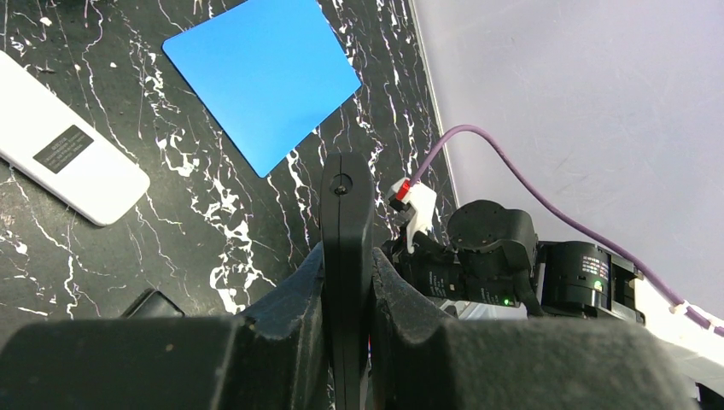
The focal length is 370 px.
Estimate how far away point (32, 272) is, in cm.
25.7
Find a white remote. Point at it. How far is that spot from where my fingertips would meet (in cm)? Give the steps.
Where the fingertips would meet: pixel (349, 252), depth ~ 14.9 cm
White remote: pixel (54, 147), depth ~ 26.0 cm
Ahead = object depth - fingertip depth = 26.0 - 14.9 = 11.1 cm
Right of the fingertips ~ -21.3 cm
Down from the fingertips ~ -6.1 cm
Total distance = sqrt(ahead**2 + right**2 + down**2) = sqrt(11.1**2 + (-21.3)**2 + (-6.1)**2) = 24.8 cm
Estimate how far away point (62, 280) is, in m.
0.27
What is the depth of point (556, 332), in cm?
3.5
